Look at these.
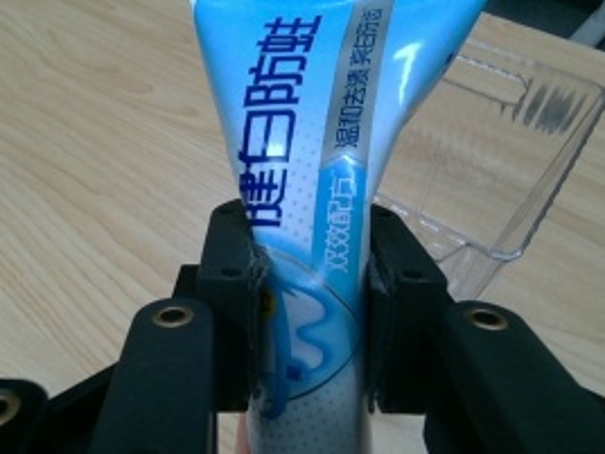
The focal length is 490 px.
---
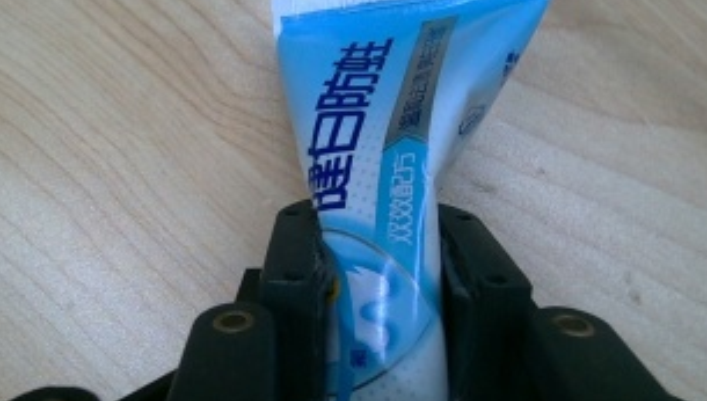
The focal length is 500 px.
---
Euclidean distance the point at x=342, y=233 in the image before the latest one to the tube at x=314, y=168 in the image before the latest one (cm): 1.2
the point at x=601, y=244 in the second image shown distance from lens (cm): 12.0
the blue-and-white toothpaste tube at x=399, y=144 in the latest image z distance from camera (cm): 8.5
